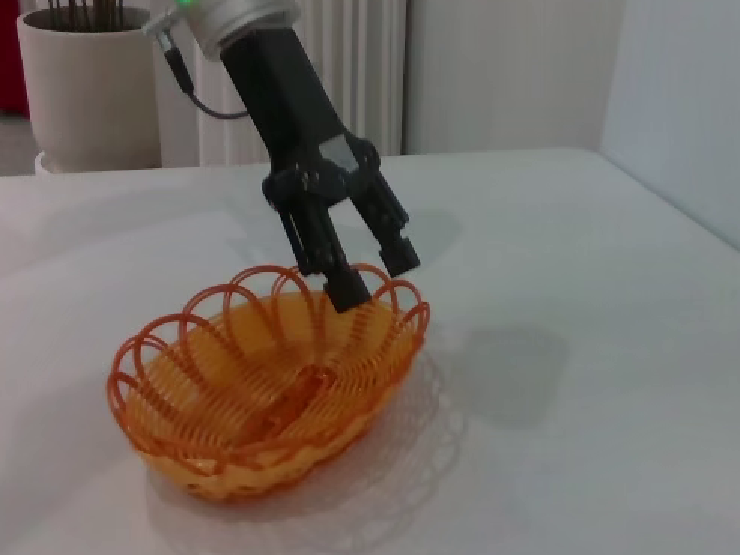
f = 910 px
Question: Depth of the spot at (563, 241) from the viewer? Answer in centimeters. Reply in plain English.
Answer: It's 66 cm away.

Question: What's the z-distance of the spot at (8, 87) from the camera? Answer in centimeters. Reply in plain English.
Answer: I'd say 276 cm.

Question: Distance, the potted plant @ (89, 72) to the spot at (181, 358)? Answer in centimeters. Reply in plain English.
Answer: They're about 163 cm apart.

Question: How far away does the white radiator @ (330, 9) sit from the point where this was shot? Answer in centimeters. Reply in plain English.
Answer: It's 160 cm away.

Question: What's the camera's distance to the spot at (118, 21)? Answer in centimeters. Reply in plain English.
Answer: About 203 cm.

